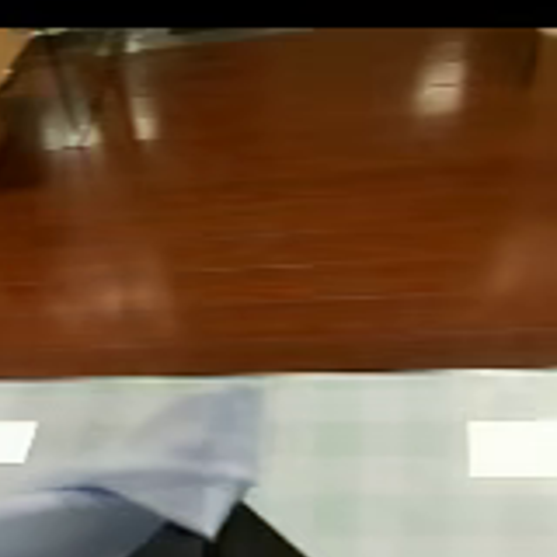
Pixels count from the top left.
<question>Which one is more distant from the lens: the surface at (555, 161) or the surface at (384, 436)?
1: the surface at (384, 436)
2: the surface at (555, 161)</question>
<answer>2</answer>
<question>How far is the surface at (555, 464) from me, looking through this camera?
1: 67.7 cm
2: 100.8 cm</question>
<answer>1</answer>
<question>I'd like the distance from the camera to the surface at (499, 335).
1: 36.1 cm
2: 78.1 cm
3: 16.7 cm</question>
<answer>2</answer>
